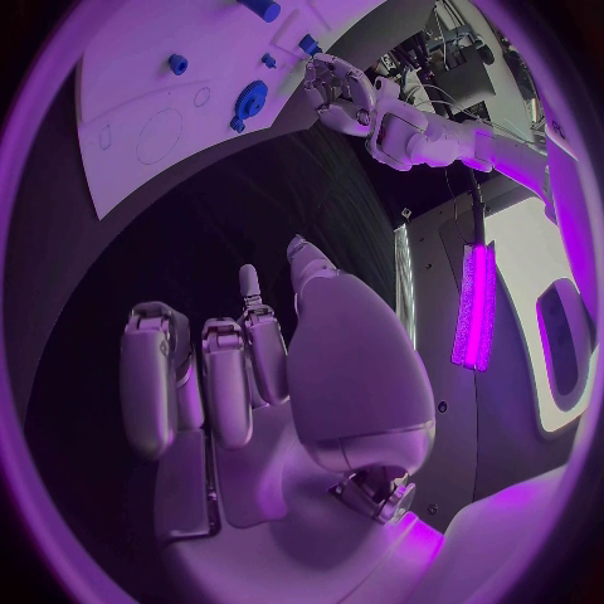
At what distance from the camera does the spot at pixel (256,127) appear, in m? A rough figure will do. 0.3 metres.
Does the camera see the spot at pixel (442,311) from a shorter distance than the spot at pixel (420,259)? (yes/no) Yes.
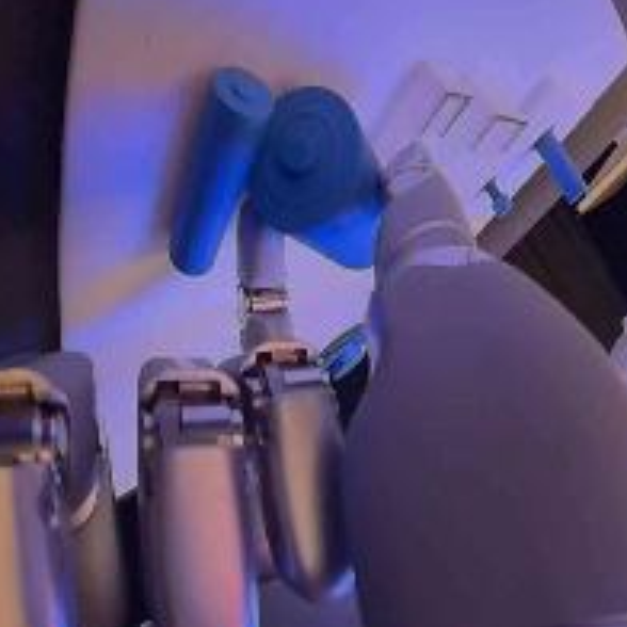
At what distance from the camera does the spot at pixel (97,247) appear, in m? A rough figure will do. 0.1 metres.
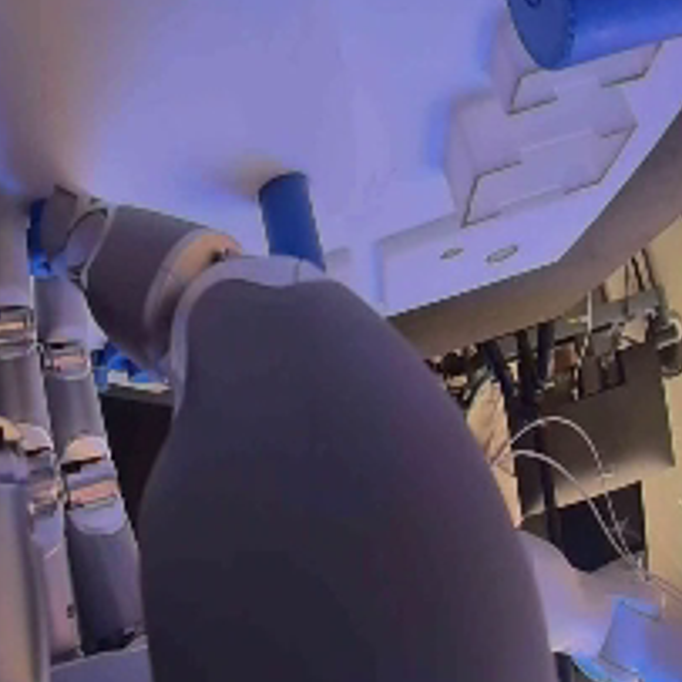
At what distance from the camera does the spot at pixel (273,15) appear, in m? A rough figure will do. 0.1 metres.
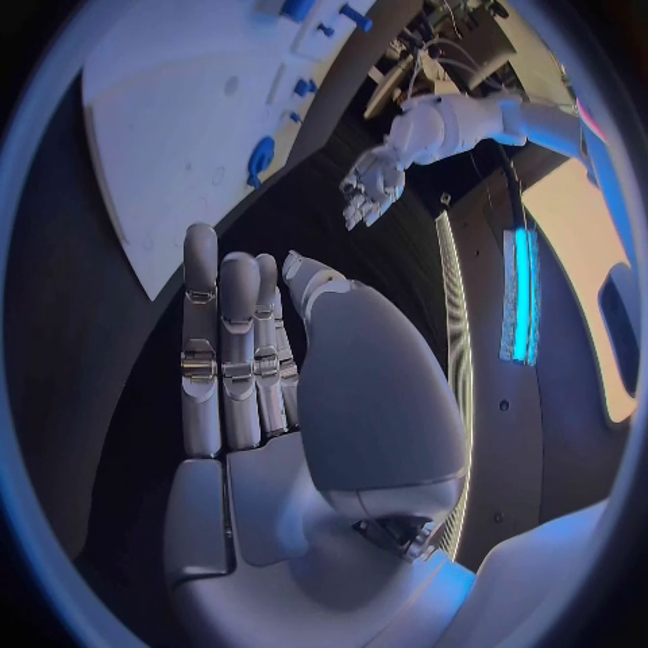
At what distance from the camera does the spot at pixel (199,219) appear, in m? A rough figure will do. 0.2 metres.
